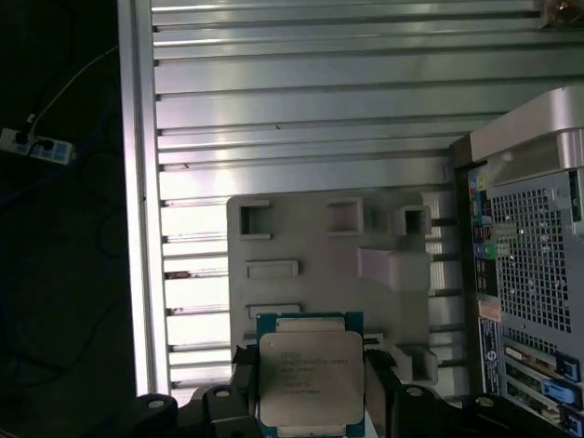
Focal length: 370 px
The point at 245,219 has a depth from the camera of 38.1 centimetres.
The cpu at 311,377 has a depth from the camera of 14.9 centimetres.
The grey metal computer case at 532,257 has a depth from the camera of 30.8 centimetres.
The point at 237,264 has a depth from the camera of 39.8 centimetres.
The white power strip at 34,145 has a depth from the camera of 118.6 centimetres.
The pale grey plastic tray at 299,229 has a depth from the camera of 40.3 centimetres.
